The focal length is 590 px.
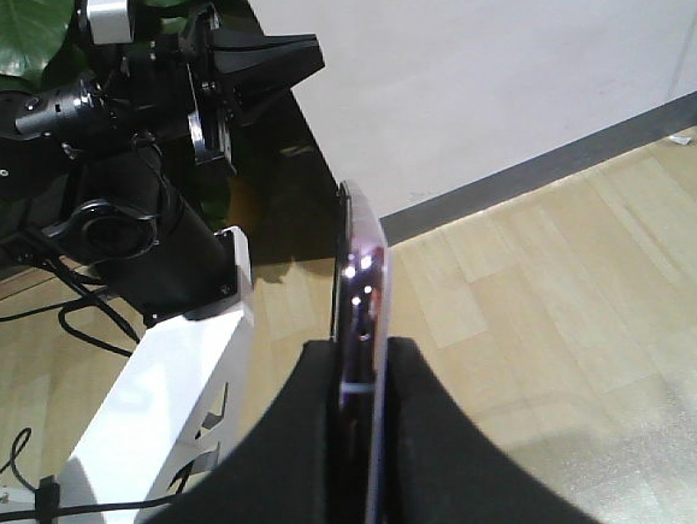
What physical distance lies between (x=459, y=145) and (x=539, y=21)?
0.990 feet

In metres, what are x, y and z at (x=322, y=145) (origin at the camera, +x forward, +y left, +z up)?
(1.234, 0.055, 0.245)

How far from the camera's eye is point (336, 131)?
1.22 metres

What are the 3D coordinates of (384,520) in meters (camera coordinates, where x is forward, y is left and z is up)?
(0.092, -0.005, -0.039)

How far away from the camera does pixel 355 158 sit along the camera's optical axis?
4.207ft

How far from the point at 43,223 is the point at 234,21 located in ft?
2.84

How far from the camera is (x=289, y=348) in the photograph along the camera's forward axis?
4.735 ft

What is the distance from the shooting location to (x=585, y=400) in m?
1.15

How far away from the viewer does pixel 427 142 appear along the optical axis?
1286mm

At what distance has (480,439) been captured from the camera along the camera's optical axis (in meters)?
0.08

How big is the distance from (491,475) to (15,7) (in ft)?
3.43

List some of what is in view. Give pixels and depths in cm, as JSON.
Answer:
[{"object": "phone", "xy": [364, 278], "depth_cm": 10.1}]

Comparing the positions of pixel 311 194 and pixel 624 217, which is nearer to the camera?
pixel 624 217

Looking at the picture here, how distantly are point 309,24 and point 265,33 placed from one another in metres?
0.08

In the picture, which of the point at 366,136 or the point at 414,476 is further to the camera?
the point at 366,136

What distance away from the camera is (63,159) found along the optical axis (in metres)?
0.39

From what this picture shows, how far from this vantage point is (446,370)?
1.28 meters
